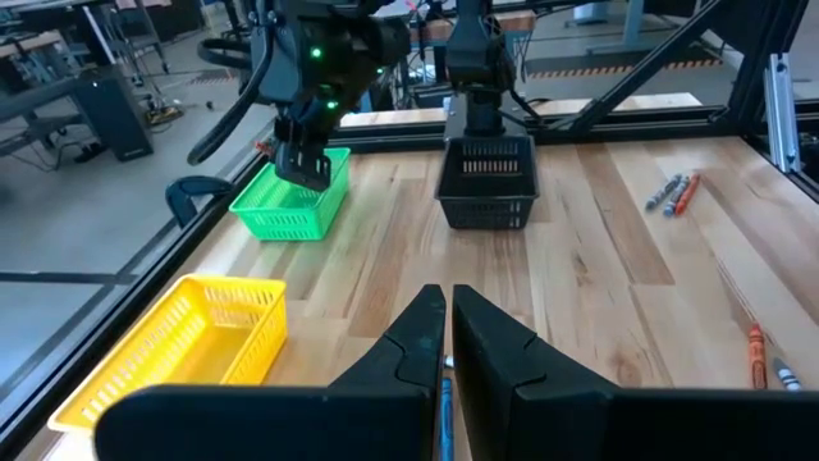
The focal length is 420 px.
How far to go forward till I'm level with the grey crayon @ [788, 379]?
6 inches forward.
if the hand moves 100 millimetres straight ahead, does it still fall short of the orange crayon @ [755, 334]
yes
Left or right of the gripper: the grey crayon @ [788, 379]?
I'd say right.
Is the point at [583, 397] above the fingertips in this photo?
No.
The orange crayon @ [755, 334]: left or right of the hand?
From what I can see, right.
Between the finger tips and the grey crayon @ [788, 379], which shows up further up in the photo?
In the photo, the finger tips appear further up.
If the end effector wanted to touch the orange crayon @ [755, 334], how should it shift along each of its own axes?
Move the gripper 10 inches right, 5 inches down and 7 inches forward.
